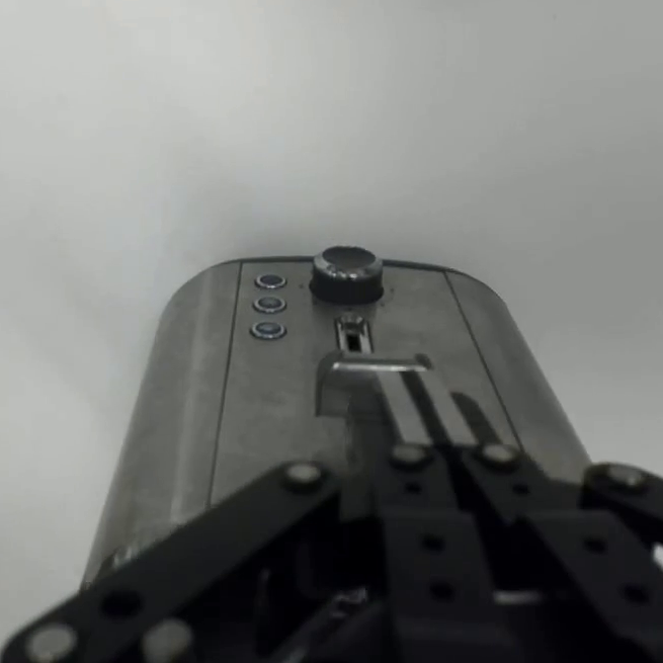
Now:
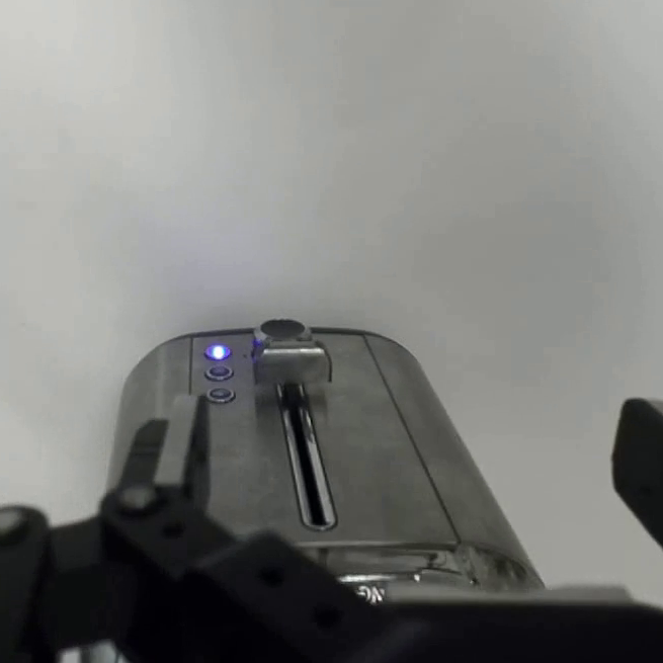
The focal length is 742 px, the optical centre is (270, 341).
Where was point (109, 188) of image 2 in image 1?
[155, 84]
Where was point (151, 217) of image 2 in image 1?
[202, 121]
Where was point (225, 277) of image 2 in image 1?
[283, 197]
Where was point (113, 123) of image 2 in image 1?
[163, 5]
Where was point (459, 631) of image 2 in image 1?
on the gripper
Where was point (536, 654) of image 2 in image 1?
on the gripper
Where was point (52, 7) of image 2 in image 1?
out of view
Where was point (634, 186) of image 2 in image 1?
out of view
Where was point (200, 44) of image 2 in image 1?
out of view
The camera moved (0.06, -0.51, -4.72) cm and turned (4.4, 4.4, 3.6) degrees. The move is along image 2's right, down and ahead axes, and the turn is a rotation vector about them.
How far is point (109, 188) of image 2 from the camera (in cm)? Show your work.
In image 1: (155, 84)
Lens distortion: small
Corrected for the turn = (155, 84) rotated by (-4.4, -4.4, -3.6) degrees = (85, 152)
Disparity in y = 152 − 188 = -36 px
Pixels from centre = 152 − 341 = -189 px
Depth = (focal length × move down − pixels from centre × move ahead) / disparity = (742 × (-0.51) − (-189) × (-4.72)) / (-36) = (-378.42 − 892.08) / (-36) = -1270.5 / (-36) = 35.3 cm
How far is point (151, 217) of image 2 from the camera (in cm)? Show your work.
In image 1: (202, 121)
Lens distortion: small
Corrected for the turn = (202, 121) rotated by (-4.4, -4.4, -3.6) degrees = (134, 186)
Disparity in y = 186 − 217 = -31 px
Pixels from centre = 186 − 341 = -155 px
Depth = (focal length × move down − pixels from centre × move ahead) / disparity = (742 × (-0.51) − (-155) × (-4.72)) / (-31) = (-378.42 − 731.6) / (-31) = -1110.02 / (-31) = 35.8 cm
